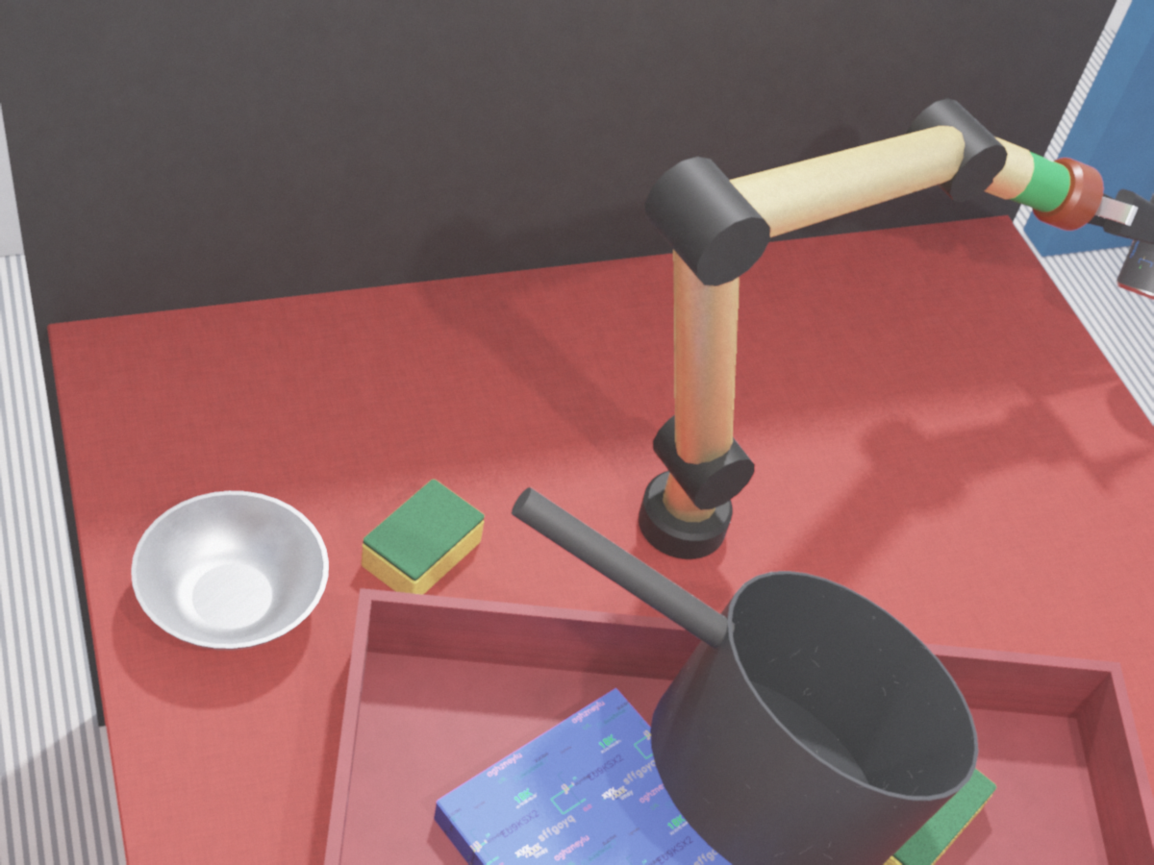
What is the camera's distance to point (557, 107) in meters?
1.413

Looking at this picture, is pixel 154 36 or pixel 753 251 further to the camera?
pixel 154 36

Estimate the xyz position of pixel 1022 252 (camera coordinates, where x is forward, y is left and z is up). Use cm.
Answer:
(169.1, -47.5, 19.2)

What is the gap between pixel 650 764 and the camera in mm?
1187

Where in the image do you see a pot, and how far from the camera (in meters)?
(815, 689), 1.215 meters

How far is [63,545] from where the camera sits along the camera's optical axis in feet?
6.932

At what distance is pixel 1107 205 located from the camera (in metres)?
1.390

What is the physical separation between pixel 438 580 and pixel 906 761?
15.73 inches

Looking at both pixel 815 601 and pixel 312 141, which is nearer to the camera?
pixel 815 601

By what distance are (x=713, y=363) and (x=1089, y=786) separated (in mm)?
463

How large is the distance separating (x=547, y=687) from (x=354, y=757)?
16.2 centimetres

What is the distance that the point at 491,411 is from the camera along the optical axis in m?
1.433

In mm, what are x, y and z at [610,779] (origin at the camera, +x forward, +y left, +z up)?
(1173, -25, -257)

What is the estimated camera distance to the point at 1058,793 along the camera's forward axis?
1.254m

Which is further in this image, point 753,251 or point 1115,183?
point 1115,183

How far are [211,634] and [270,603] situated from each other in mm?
54

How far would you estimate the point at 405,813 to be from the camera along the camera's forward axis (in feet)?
3.810

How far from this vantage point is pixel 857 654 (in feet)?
3.906
